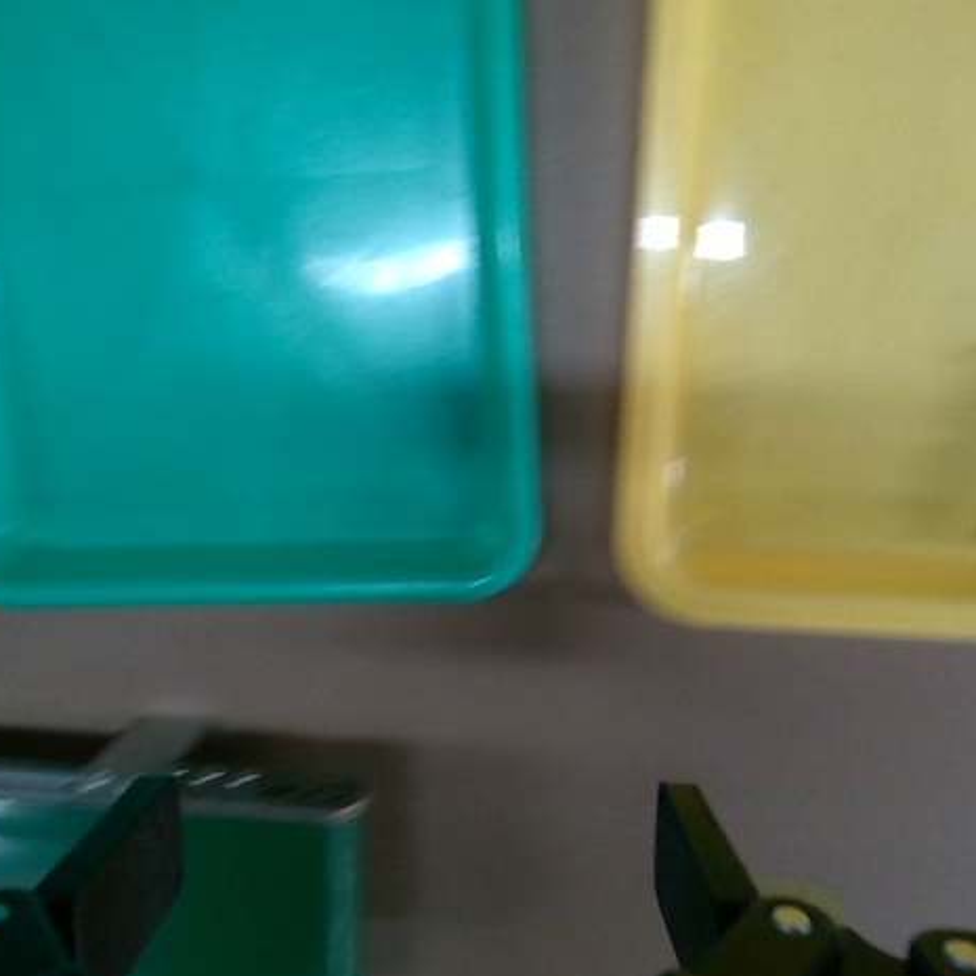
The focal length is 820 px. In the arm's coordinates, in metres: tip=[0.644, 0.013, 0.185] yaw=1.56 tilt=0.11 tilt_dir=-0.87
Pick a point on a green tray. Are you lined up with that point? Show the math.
Green tray: at (202, 242)
Going straight down, the gripper lands at: (483, 578)
Gap right in the image ≈ -0.113 m
Gap up in the image ≈ 0.134 m
Image right, in the arm's axes = (cos(yaw), sin(yaw)) = (cos(1.56), sin(1.56)) = (0.011, 1.000)
Image up, in the arm's axes = (-sin(yaw), cos(yaw)) = (-1.000, 0.011)
Move = gap right * image right + gap up * image up = -0.113 * (0.011, 1.000) + 0.134 * (-1.000, 0.011) = (-0.135, -0.112) m
New position = tip + move = (0.644, 0.013) + (-0.135, -0.112) = (0.509, -0.099) m
Length of the move = sqrt((-0.135)^2 + (-0.112)^2) = 0.175 m
Lined up (within 0.02 m)? 0.175 >= 0.02, so no
